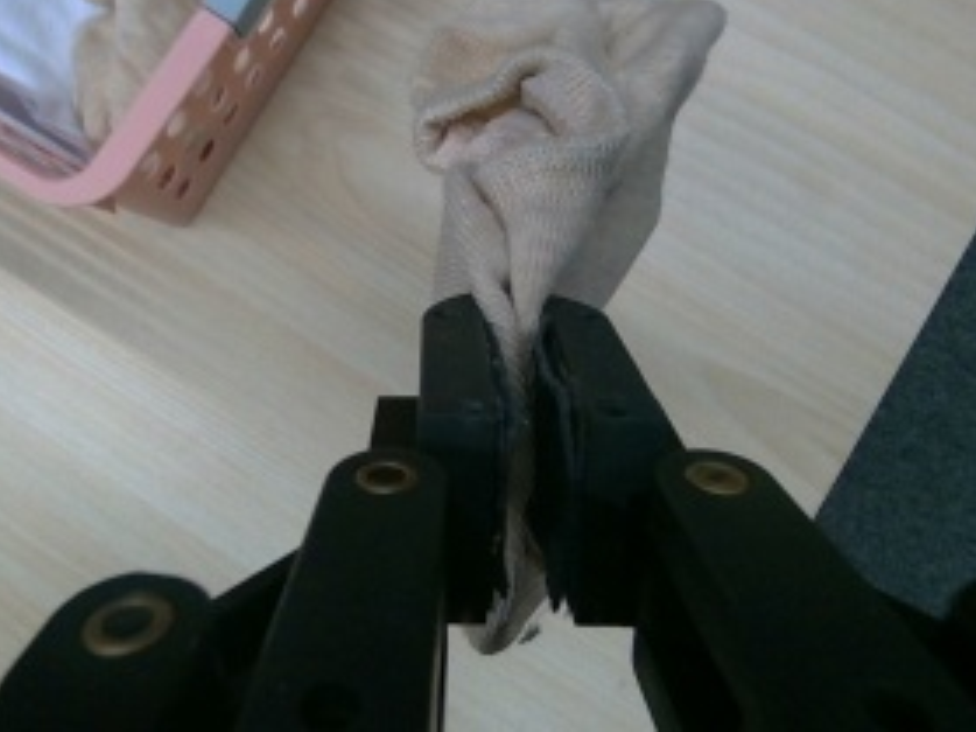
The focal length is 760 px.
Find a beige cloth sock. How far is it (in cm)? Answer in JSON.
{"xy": [561, 71], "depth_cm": 12.2}
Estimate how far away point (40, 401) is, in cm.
28.1
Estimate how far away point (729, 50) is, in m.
0.279
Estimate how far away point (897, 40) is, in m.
0.276
